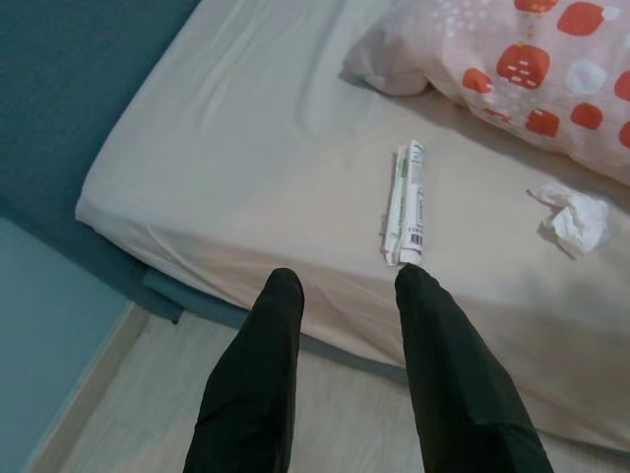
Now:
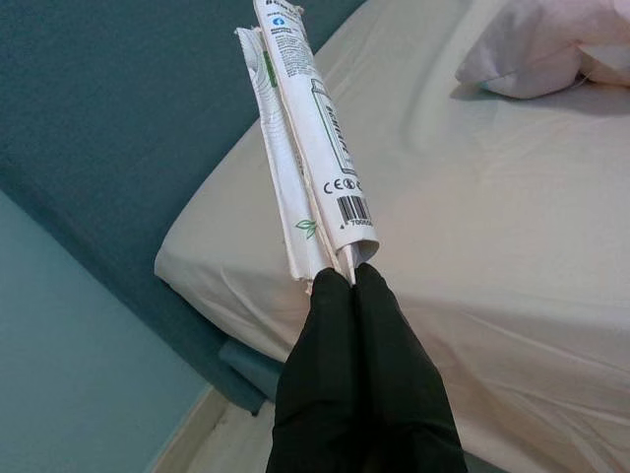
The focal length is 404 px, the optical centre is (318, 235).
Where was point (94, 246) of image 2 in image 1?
[13, 199]
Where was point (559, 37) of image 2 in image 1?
[412, 64]
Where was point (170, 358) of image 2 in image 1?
[93, 283]
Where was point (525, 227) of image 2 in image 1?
[374, 212]
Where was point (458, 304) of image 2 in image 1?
[327, 265]
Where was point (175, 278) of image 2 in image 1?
[100, 225]
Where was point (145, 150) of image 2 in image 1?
[52, 102]
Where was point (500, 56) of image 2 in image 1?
[374, 61]
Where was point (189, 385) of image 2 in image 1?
[113, 304]
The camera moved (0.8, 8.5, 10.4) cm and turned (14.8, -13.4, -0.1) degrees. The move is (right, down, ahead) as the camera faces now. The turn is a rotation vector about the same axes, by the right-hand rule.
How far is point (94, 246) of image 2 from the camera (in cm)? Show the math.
Same point in image 1: (13, 199)
Lens distortion: small
With the camera's turn undone = (13, 199) rotated by (-14.8, 13.4, 0.1) degrees = (139, 302)
Parallax in y = 302 − 246 = 56 px
Pixels from centre = 302 − 235 = 67 px
Depth = (focal length × move down − pixels from centre × move ahead) ÷ parallax = (404 × 8.5 − 67 × 10.4) ÷ 56 = (3434 − 696.8) ÷ 56 = 2737.2 ÷ 56 = 48.9 cm
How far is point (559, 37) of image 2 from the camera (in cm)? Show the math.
Same point in image 1: (412, 64)
Lens distortion: small
With the camera's turn undone = (412, 64) rotated by (-14.8, 13.4, 0.1) degrees = (509, 169)
Parallax in y = 169 − 37 = 132 px
Pixels from centre = 169 − 235 = -66 px
Depth = (focal length × move down − pixels from centre × move ahead) ÷ parallax = (404 × 8.5 − (-66) × 10.4) ÷ 132 = (3434 − (-686.4)) ÷ 132 = 4120.4 ÷ 132 = 31.2 cm
